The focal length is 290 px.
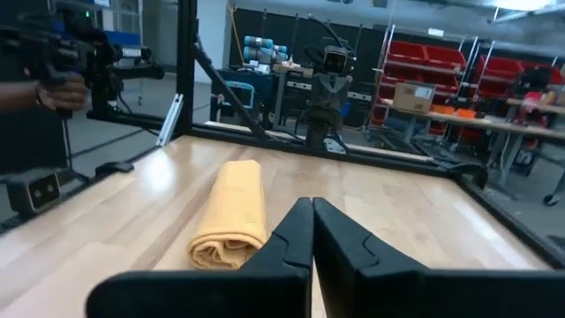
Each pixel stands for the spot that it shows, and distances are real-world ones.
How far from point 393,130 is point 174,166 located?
3199 mm

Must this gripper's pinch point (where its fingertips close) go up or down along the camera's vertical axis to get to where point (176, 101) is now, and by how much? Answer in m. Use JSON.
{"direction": "up", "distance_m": 0.170}

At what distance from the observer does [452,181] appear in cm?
71.8

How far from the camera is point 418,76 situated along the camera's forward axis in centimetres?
345.6

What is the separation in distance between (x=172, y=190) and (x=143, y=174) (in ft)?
0.271

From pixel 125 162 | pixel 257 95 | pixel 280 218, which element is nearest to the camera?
pixel 280 218

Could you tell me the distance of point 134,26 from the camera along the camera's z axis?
3753 millimetres

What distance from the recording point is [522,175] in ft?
11.780

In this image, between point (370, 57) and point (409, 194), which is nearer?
point (409, 194)

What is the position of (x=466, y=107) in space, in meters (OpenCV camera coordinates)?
(2.028, -0.592, 3.154)

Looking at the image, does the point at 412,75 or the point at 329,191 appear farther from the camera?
the point at 412,75

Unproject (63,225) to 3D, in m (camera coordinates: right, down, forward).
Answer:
(-0.279, 0.082, 0.358)

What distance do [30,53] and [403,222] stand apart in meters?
0.701

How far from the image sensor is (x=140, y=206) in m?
0.425

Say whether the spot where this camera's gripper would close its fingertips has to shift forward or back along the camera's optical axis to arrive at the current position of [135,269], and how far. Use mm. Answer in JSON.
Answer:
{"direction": "forward", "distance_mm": 200}

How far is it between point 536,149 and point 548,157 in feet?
0.467

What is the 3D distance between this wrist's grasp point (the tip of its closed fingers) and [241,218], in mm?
245

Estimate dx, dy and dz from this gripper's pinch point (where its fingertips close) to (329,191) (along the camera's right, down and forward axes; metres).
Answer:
(0.080, 0.042, 0.458)

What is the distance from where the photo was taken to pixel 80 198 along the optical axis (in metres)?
0.419

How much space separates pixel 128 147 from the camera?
266.8cm

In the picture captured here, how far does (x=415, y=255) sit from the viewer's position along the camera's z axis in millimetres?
407

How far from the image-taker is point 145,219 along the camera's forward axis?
0.394 meters

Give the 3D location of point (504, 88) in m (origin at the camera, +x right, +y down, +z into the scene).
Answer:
(2.545, -0.830, 3.269)

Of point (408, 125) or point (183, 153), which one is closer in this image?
point (183, 153)

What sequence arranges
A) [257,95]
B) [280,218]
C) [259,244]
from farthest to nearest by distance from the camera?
[257,95] > [280,218] > [259,244]

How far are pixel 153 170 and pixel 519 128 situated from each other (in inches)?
128.04

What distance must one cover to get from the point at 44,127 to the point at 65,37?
203.6cm
